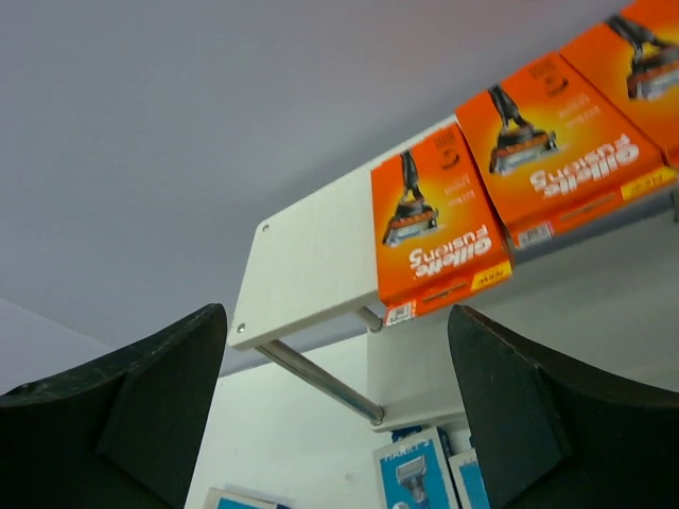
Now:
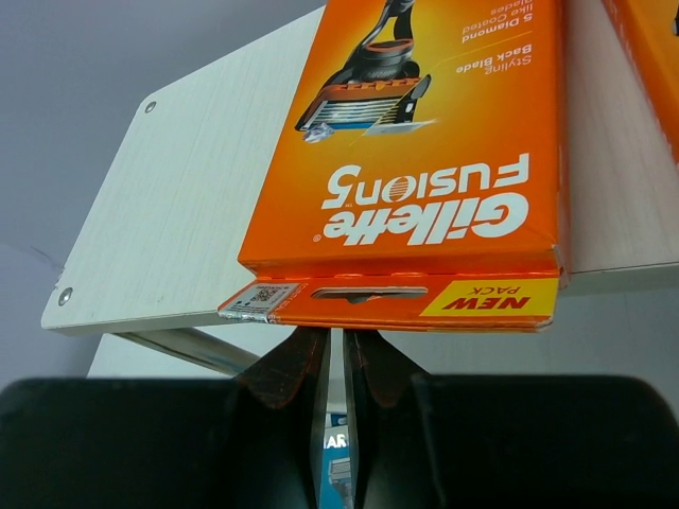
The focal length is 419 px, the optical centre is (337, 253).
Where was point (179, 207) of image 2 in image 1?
[303, 270]
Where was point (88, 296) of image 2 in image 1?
[257, 324]
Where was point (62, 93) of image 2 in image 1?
[200, 229]
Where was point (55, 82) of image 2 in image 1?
[199, 222]
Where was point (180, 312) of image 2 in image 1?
[319, 311]
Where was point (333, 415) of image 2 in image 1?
[395, 431]
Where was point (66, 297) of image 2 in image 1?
[241, 329]
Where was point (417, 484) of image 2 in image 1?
on the gripper
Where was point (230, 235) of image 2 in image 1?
[337, 274]
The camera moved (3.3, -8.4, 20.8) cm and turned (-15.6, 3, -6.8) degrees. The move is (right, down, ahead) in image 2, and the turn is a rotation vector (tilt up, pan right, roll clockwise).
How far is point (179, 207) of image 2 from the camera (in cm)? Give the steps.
Same point in image 1: (303, 270)
Lens distortion: small
With the camera's turn undone = (303, 270) rotated by (15.6, -3, 6.8) degrees = (285, 148)
Shift in x = 285 − 179 = 106 px
Pixels from centre = 285 − 337 = -52 px
Depth = (focal length × move right − pixels from centre × move ahead) ÷ shift = (419 × 3.3 − (-52) × 20.8) ÷ 106 = (1382.7 − (-1081.6)) ÷ 106 = 2464.3 ÷ 106 = 23.2 cm
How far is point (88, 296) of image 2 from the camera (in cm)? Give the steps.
Same point in image 1: (257, 324)
Lens distortion: small
With the camera's turn undone = (257, 324) rotated by (15.6, -3, 6.8) degrees = (233, 198)
Shift in x = 233 − 88 = 145 px
Pixels from centre = 233 − 337 = -104 px
Depth = (focal length × move right − pixels from centre × move ahead) ÷ shift = (419 × 3.3 − (-104) × 20.8) ÷ 145 = (1382.7 − (-2163.2)) ÷ 145 = 3545.9 ÷ 145 = 24.5 cm
